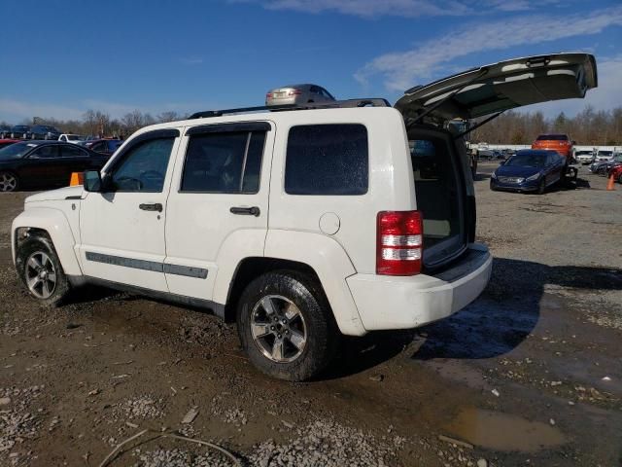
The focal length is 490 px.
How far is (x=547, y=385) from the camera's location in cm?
365

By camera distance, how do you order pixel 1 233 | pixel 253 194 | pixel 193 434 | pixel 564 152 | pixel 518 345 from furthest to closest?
pixel 564 152, pixel 1 233, pixel 518 345, pixel 253 194, pixel 193 434

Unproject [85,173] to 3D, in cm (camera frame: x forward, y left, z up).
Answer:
(443, 204, 54)

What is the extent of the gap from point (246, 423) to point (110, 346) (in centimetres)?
174

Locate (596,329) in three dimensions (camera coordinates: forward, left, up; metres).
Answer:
(4.81, -2.80, -0.94)

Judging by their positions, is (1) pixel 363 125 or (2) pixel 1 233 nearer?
(1) pixel 363 125

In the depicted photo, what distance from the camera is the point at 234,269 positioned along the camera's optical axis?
11.9 feet

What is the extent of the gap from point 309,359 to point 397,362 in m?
0.91

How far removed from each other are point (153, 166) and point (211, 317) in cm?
162

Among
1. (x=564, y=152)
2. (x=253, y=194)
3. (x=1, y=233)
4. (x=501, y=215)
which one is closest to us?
(x=253, y=194)

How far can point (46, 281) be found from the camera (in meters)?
5.12

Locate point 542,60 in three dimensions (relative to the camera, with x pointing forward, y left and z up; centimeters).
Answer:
(331, -156, 116)

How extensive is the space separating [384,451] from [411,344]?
1.65 m

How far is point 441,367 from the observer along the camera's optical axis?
12.9 ft

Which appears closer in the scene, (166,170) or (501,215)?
(166,170)

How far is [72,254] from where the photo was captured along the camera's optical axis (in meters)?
4.74

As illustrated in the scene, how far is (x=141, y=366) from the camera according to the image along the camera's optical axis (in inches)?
150

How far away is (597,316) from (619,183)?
26.3 m

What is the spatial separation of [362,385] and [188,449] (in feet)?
4.41

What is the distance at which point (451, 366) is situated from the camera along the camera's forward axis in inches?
156

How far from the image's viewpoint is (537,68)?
11.2 ft

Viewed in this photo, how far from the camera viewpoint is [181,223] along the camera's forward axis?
3916 mm

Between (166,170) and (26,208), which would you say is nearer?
(166,170)
